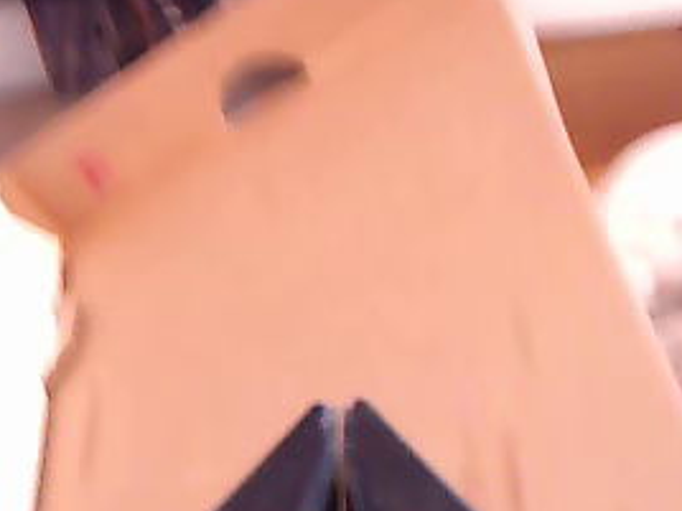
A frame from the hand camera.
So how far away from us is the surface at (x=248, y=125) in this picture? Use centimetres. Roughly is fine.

44

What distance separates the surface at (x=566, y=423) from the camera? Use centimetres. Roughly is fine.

26

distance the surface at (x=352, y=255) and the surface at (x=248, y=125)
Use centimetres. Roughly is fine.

11

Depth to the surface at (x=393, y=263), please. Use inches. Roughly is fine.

13

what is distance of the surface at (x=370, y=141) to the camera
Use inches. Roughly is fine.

15

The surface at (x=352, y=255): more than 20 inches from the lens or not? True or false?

false

